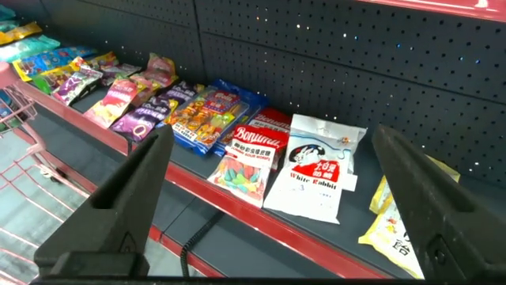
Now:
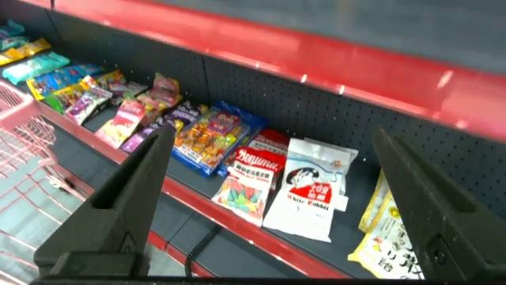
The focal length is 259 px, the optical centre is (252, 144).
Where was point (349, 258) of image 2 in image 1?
[360, 241]
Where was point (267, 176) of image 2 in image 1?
[268, 153]
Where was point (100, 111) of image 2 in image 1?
[89, 92]
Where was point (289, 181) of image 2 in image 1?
[292, 159]
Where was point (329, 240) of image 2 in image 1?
[337, 221]
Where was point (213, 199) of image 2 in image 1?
[209, 180]
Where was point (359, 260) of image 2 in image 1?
[371, 243]
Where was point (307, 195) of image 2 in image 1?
[312, 174]
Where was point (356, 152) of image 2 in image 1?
[364, 130]
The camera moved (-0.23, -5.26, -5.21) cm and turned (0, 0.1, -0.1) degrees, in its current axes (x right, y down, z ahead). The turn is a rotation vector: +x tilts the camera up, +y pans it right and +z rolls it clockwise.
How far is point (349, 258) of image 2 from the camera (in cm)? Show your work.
Same point in image 1: (360, 241)
Lens distortion: small
With the camera's turn undone = (360, 241) rotated by (0, -0.1, 0.1) degrees = (359, 241)
Disparity in y = 241 - 258 = -17 px
Pixels from centre = 241 - 144 = 97 px
Depth = (focal length * move down - pixels from centre * move ahead) / disparity = (259 * (-5.26) - 97 * (-5.21)) / (-17) = (-1362.34 - (-505.37)) / (-17) = -856.97 / (-17) = 50.4 cm
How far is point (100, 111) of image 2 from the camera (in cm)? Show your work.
Same point in image 1: (89, 92)
Lens distortion: small
With the camera's turn undone = (89, 92) rotated by (0, -0.1, 0.1) degrees = (88, 92)
Disparity in y = 92 - 111 = -19 px
Pixels from centre = 92 - 144 = -52 px
Depth = (focal length * move down - pixels from centre * move ahead) / disparity = (259 * (-5.26) - (-52) * (-5.21)) / (-19) = (-1362.34 - 270.92) / (-19) = -1633.26 / (-19) = 86.0 cm
